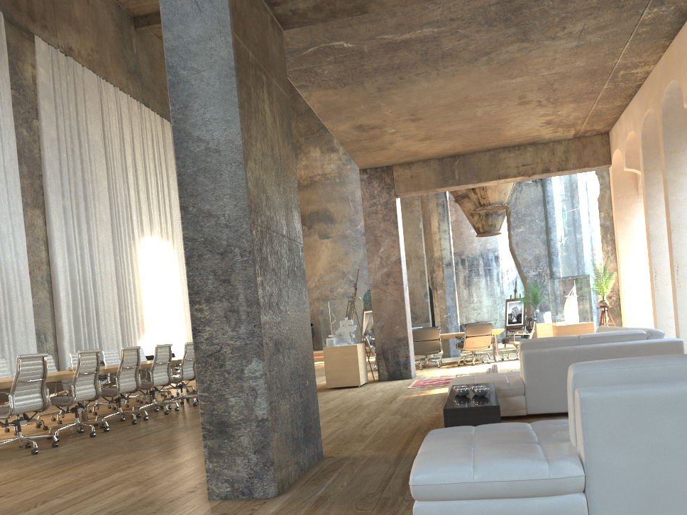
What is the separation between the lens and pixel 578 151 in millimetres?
10826

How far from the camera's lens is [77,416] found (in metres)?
7.28

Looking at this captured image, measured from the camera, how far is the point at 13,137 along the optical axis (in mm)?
14396

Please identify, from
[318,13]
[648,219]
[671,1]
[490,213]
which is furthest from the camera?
[490,213]

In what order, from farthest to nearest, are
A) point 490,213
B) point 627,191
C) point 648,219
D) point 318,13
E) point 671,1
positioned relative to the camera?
point 490,213
point 627,191
point 648,219
point 671,1
point 318,13

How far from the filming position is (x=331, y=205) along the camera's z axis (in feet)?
84.3

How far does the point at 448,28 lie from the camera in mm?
6551

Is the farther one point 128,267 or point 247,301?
point 128,267

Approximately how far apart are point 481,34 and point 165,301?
15.4 m

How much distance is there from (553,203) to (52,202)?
18718 millimetres

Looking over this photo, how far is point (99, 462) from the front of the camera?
529 cm

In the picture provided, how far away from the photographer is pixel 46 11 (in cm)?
1665

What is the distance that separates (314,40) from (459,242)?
731 inches

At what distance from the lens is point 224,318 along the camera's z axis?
3.72 meters

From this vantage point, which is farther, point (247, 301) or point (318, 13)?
point (318, 13)

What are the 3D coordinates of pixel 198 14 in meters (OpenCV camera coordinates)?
(-0.86, -1.42, 3.93)

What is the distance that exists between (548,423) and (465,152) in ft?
27.7

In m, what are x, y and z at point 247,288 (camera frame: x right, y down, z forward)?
(-0.57, 0.18, 3.71)

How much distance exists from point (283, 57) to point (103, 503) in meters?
3.41

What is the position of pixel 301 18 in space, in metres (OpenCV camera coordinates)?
(-0.30, -1.73, 4.86)

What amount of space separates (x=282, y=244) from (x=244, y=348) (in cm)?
89

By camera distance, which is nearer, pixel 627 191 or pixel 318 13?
pixel 318 13

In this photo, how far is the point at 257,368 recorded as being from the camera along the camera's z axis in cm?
364
